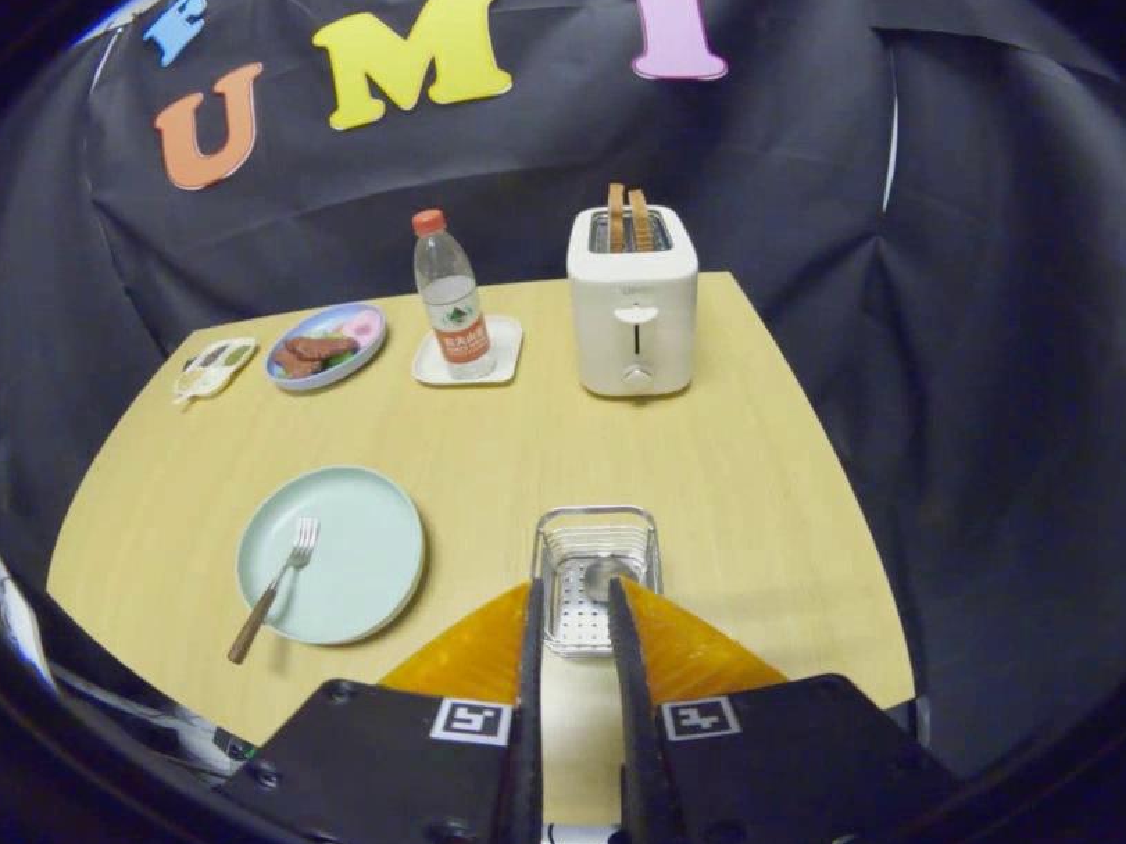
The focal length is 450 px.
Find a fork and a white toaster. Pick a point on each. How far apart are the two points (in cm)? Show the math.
Fork: at (308, 524), depth ≈ 36.6 cm
White toaster: at (629, 283), depth ≈ 37.9 cm
Gap in the image plane ≈ 40.3 cm
Depth gap = 37.9 − 36.6 = 1.3 cm
Distance = √(gap in the image plane² + depth gap²) = √(40.3² + 1.3²) = 40.3 cm
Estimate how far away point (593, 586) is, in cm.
29.2
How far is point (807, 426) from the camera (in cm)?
43.1
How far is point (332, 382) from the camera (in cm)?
55.3
